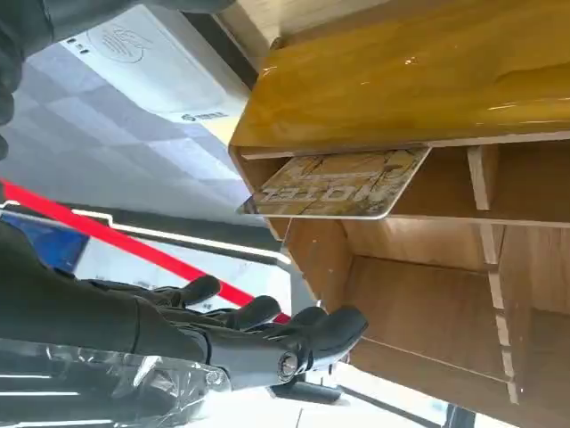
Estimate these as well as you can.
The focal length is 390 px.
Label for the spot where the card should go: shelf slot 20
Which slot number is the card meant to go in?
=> Slot 20
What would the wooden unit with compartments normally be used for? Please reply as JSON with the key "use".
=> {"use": "storing or displaying things"}
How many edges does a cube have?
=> 12 edges
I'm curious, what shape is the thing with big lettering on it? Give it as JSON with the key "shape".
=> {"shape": "rectangle"}
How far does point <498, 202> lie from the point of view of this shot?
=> 13.2 cm
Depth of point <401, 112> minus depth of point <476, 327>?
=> -7.9 cm
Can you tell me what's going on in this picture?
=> Black robotic fingers are near a wooden unit with open compartments, where a worn yellowish card with lettering sticks out over the edge.
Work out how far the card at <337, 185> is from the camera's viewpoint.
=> 12.3 cm
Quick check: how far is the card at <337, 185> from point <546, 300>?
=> 15.8 cm
